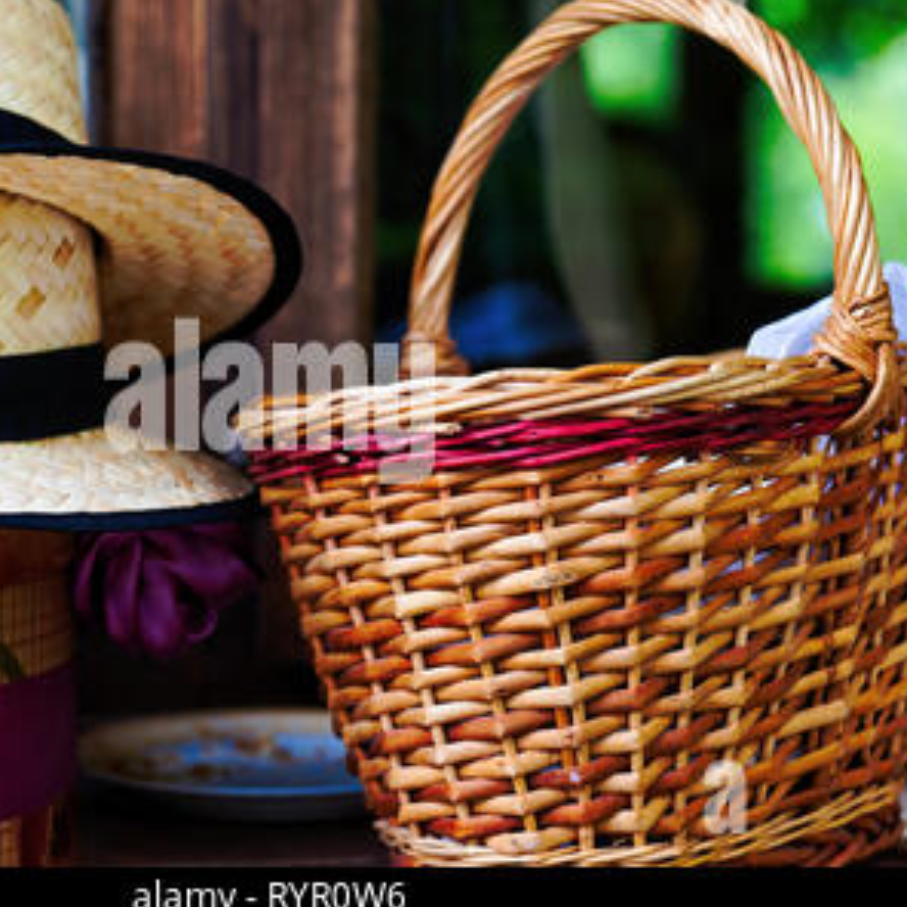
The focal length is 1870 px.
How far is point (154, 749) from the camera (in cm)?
89.0
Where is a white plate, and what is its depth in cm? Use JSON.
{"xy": [228, 764], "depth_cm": 88.2}
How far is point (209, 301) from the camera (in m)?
0.815
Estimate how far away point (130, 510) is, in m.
0.662
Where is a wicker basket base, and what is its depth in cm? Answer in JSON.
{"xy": [758, 847], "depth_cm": 67.2}
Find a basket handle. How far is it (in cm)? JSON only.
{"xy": [798, 105], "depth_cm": 67.2}
